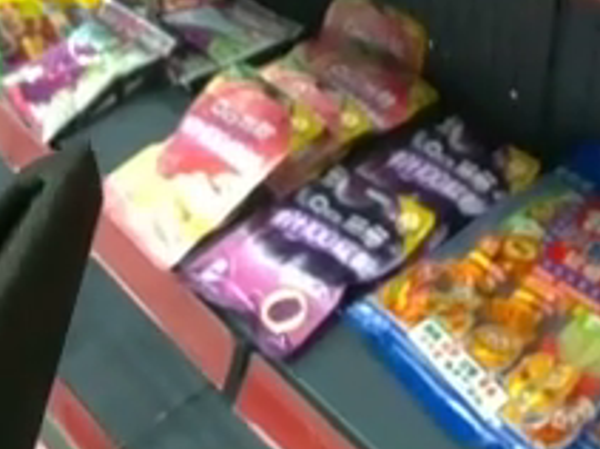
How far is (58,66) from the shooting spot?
32.09 inches

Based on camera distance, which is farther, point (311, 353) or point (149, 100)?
point (149, 100)

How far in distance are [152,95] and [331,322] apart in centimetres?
30.2

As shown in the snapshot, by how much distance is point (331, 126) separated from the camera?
72.3cm

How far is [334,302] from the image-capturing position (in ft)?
2.005

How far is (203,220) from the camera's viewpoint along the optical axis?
2.239 ft

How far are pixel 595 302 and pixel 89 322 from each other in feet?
2.376

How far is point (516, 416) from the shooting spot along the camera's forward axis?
51.2 centimetres

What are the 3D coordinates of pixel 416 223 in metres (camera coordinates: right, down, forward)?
(0.083, -0.001, 0.648)

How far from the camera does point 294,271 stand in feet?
2.064

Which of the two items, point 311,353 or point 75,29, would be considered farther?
point 75,29

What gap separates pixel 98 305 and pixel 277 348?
0.604 meters

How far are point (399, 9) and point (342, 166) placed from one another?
6.25 inches

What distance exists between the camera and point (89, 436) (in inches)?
41.57

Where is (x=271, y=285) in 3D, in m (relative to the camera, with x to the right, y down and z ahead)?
(-0.016, 0.040, 0.625)

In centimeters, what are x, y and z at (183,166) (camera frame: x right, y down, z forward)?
(-8.4, -4.4, 71.6)

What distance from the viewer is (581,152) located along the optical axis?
0.658m

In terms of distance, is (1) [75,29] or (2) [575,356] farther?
(1) [75,29]

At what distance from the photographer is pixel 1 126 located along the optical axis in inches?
32.36

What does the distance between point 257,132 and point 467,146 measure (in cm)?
16.0

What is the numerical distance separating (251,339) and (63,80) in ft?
1.047
